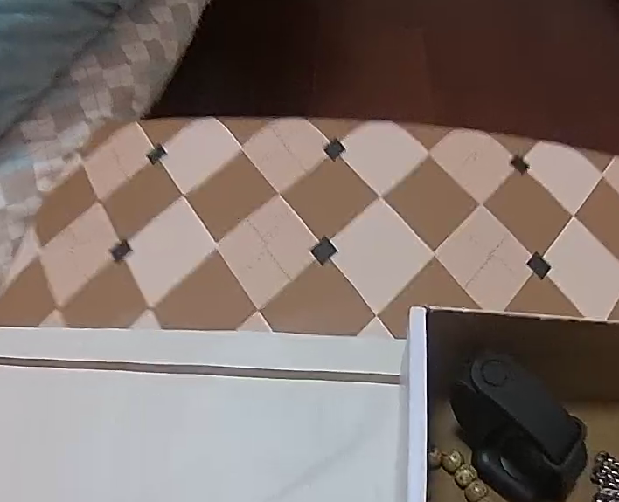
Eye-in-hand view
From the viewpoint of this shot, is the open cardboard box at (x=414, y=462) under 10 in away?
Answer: Yes
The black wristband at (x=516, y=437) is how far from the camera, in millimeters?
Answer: 182 mm
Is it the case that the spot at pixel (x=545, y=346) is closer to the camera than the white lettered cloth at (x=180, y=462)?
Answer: Yes
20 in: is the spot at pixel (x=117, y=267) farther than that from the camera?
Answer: No
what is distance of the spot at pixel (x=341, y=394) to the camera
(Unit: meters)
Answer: 0.245 m
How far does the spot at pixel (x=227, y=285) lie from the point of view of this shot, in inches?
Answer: 11.4 in
